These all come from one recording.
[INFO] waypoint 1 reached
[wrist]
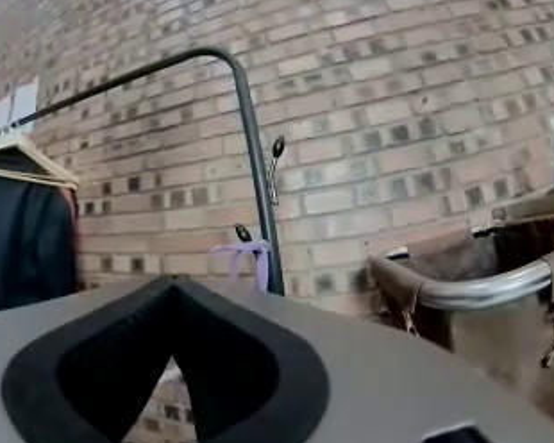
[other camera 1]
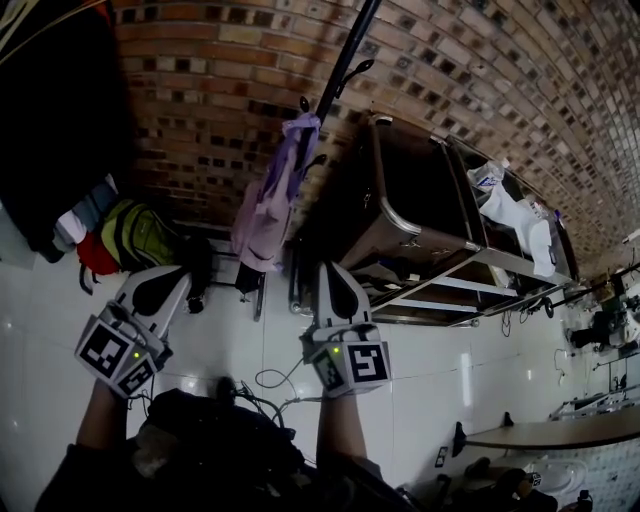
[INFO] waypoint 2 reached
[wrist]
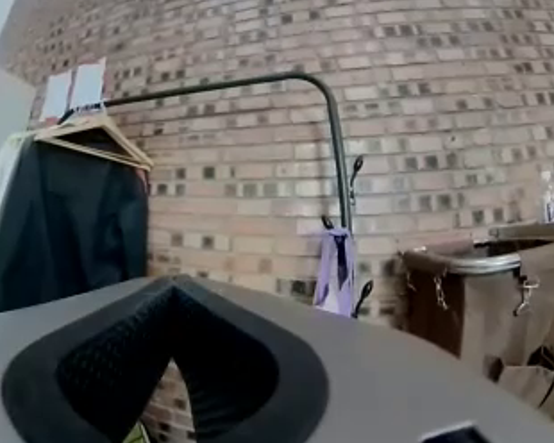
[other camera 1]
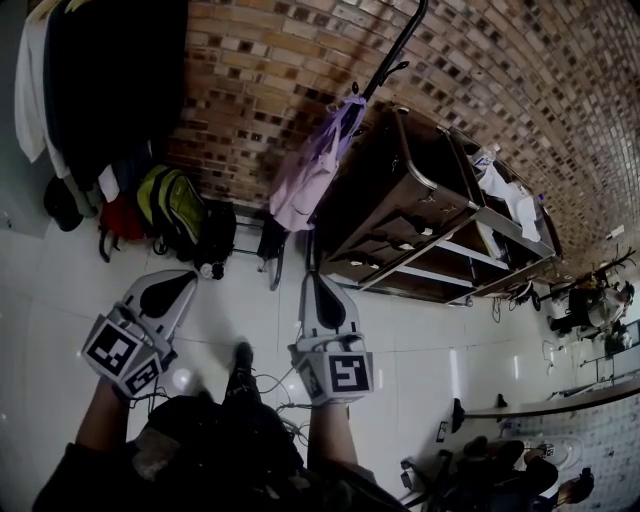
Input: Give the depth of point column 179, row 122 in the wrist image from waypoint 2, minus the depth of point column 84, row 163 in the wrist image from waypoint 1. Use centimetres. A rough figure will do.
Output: 19 cm
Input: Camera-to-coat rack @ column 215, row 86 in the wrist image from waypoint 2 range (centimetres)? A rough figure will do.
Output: approx. 73 cm
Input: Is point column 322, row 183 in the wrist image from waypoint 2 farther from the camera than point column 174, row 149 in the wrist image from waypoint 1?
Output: yes
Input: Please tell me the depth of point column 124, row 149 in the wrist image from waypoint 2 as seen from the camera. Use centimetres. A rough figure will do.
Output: approx. 86 cm
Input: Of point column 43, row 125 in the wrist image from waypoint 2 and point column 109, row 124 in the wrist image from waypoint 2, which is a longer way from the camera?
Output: point column 43, row 125 in the wrist image from waypoint 2
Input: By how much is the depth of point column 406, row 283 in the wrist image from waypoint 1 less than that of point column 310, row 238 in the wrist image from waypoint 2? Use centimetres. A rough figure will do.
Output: 56 cm
